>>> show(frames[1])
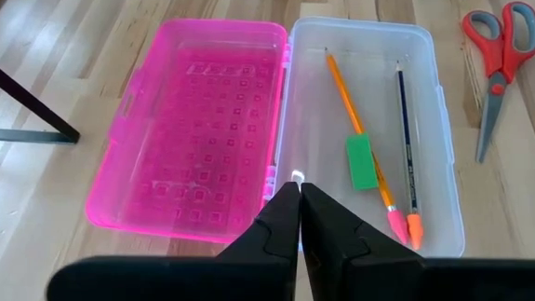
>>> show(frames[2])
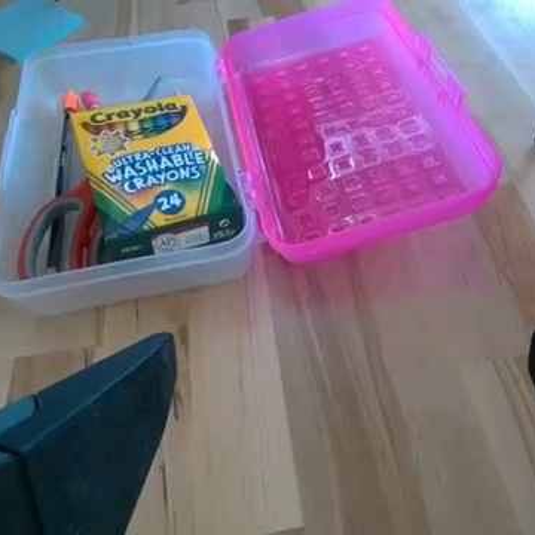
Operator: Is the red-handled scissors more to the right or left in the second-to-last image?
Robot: right
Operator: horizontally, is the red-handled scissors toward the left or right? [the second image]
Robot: left
